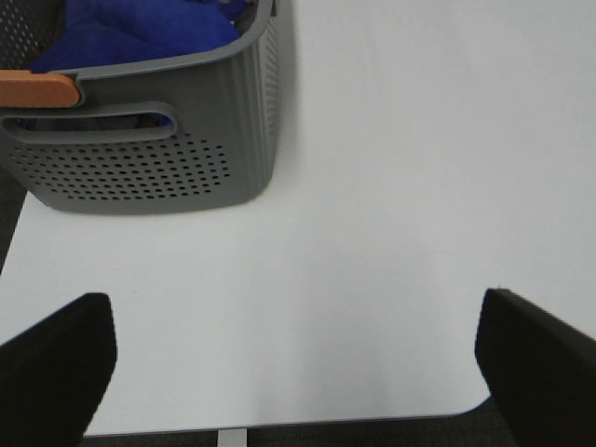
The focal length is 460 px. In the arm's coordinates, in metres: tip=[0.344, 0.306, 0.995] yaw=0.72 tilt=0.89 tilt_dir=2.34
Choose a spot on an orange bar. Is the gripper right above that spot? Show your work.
Orange bar: at (38, 90)
Going straight down, the gripper lands at: (308, 419)
Offset right in the picture ~ -0.160 m
Offset up in the picture ~ 0.167 m
Picture right, in the arm's axes = (cos(yaw), sin(yaw)) = (cos(0.72), sin(0.72)) = (0.752, 0.659)
Picture up, in the arm's axes = (-sin(yaw), cos(yaw)) = (-0.659, 0.752)
Move = offset right * picture right + offset up * picture up = -0.160 * (0.752, 0.659) + 0.167 * (-0.659, 0.752) = (-0.230, 0.020) m
Goal = tip + move = (0.344, 0.306) + (-0.230, 0.020) = (0.114, 0.326) m
Length of the move = sqrt((-0.230)**2 + 0.020**2) = 0.231 m
Lined up (within 0.02 m)? 0.231 >= 0.02, so no
